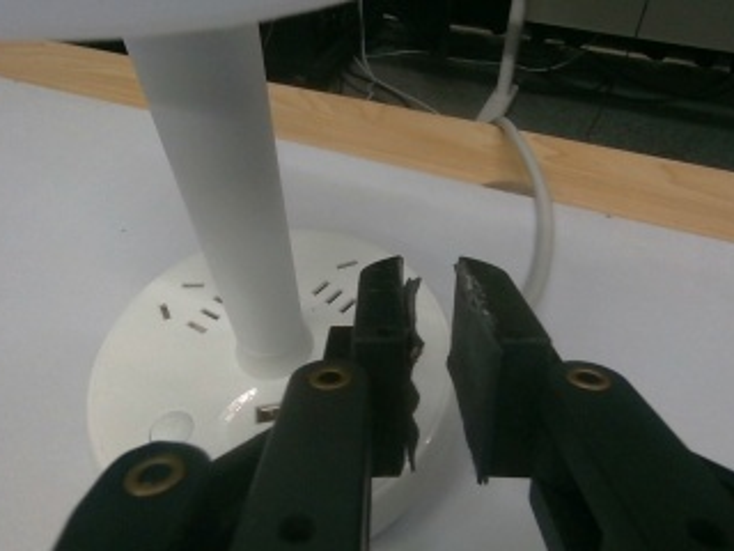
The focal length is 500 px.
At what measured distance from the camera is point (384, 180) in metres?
0.27

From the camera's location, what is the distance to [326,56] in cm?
163.5

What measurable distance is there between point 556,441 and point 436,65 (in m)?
1.89

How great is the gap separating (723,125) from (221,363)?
1.95 m

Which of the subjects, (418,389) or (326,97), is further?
(326,97)

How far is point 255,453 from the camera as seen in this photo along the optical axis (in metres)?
0.07

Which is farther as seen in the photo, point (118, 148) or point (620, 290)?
point (118, 148)

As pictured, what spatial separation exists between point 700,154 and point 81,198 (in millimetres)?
1720

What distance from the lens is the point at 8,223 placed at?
25.2 cm

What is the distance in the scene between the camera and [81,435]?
17.4cm

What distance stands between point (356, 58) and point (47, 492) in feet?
5.95

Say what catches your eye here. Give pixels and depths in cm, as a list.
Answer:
- stem (221, 187): 10.5 cm

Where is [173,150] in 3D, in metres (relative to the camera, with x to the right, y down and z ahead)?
(-0.039, -0.025, 0.101)

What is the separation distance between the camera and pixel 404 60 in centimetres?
179.9

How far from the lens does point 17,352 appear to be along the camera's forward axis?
19.8 centimetres

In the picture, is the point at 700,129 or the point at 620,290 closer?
the point at 620,290

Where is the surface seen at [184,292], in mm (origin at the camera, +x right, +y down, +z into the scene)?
(-64, 6, 178)

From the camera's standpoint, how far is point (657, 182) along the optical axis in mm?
303
